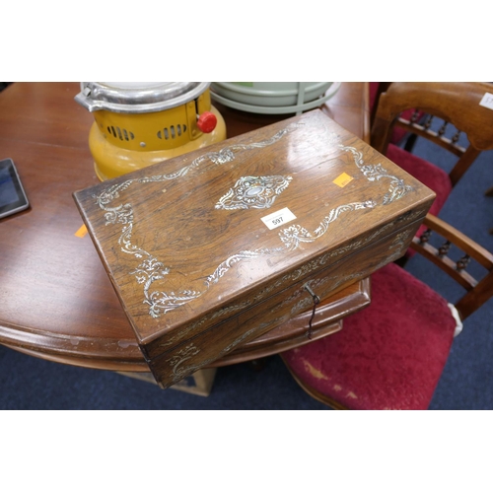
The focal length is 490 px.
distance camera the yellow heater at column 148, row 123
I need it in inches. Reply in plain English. Roughly 30.2 inches from the viewpoint.
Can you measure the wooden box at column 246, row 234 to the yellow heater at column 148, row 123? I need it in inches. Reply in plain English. It's about 9.8 inches.
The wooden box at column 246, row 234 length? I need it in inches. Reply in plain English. It's about 17.3 inches long.
